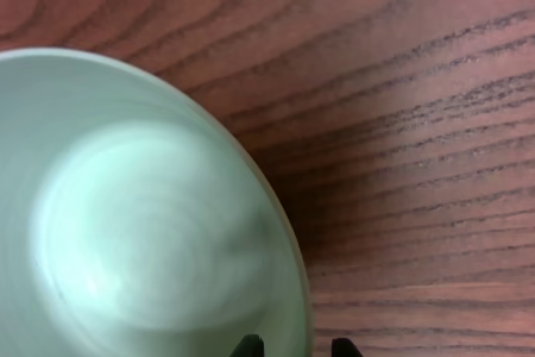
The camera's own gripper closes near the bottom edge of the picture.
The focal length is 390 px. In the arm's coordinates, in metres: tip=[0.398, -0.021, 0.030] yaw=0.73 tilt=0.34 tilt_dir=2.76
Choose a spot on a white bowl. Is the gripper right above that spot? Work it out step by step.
White bowl: pixel (109, 257)
Going straight down, the gripper lands at: (314, 298)
Gap right in the picture ~ -0.068 m
Gap up in the picture ~ 0.014 m
Picture right, in the arm's axes = (cos(yaw), sin(yaw)) = (cos(0.73), sin(0.73)) = (0.745, 0.667)
Picture up, in the arm's axes = (-sin(yaw), cos(yaw)) = (-0.667, 0.745)
Move = gap right * picture right + gap up * picture up = -0.068 * (0.745, 0.667) + 0.014 * (-0.667, 0.745) = (-0.060, -0.035) m
Goal = tip + move = (0.398, -0.021) + (-0.060, -0.035) = (0.338, -0.056) m
Distance to move = sqrt((-0.060)**2 + (-0.035)**2) = 0.069 m
Lined up (within 0.02 m)? 0.069 >= 0.02, so no
